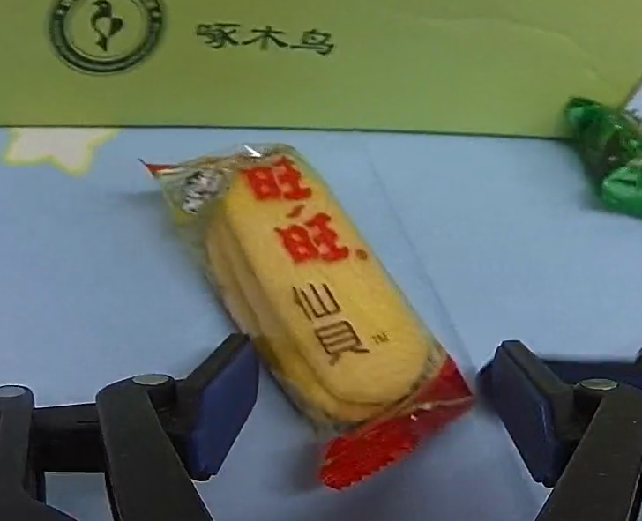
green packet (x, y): 623,158
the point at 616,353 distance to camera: 21.7 cm.
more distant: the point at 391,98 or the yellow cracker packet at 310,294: The point at 391,98.
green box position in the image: 279,34
